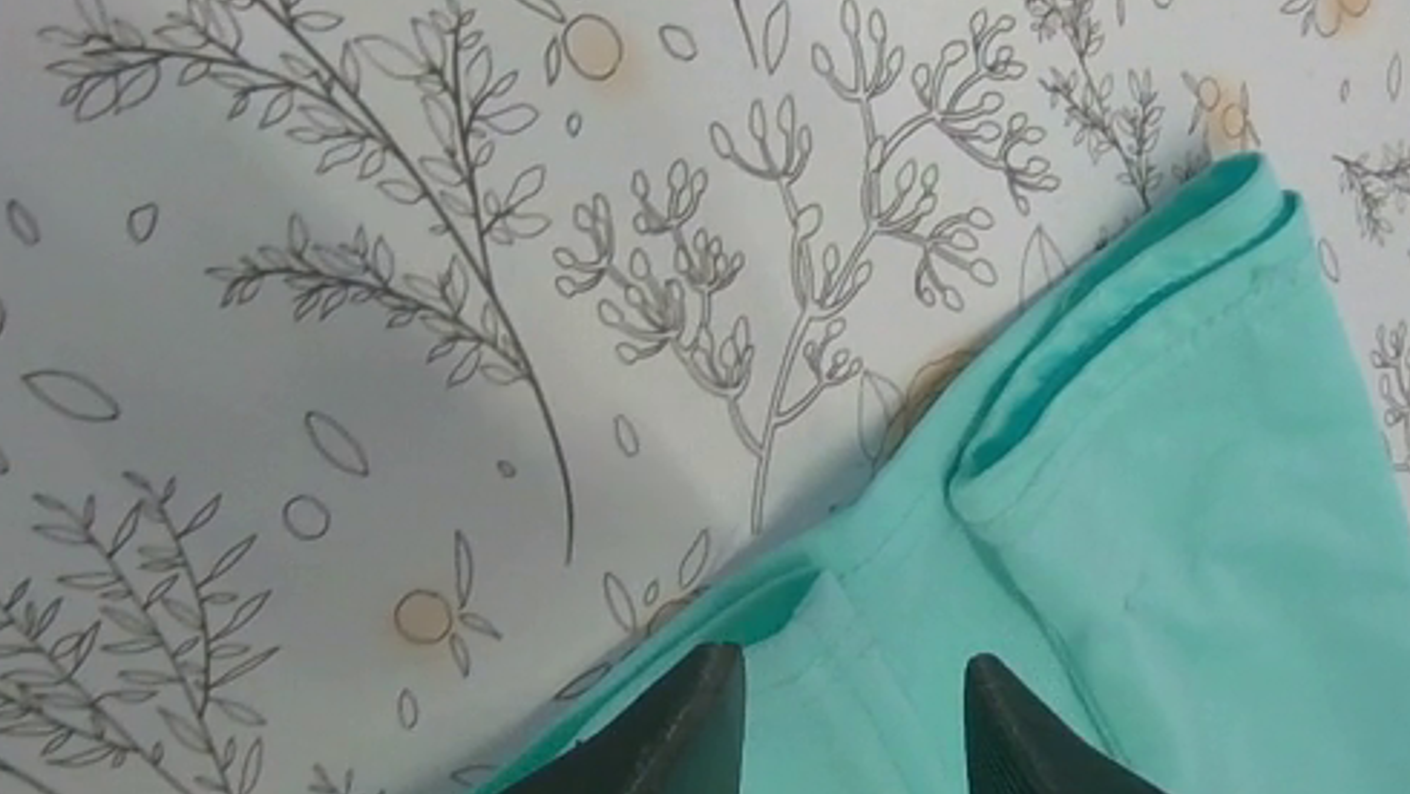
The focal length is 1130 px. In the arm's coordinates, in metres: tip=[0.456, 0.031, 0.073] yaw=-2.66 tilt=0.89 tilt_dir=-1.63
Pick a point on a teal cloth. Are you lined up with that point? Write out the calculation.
Teal cloth: at (1143, 507)
Where the gripper would land if lowered straight down: (689, 607)
Error right in the picture ≈ 0.102 m
Error up in the picture ≈ 0.012 m
Picture right, in the arm's axes = (cos(yaw), sin(yaw)) = (cos(-2.66), sin(-2.66)) = (-0.886, -0.463)
Picture up, in the arm's axes = (-sin(yaw), cos(yaw)) = (0.463, -0.886)
Move = error right × picture right + error up × picture up = 0.102 × (-0.886, -0.463) + 0.012 × (0.463, -0.886) = (-0.085, -0.058) m
Target = tip + move = (0.456, 0.031) + (-0.085, -0.058) = (0.371, -0.027) m
Length of the move = √((-0.085)² + (-0.058)²) = 0.103 m
Lined up (within 0.02 m)? 0.103 ≥ 0.02, so no
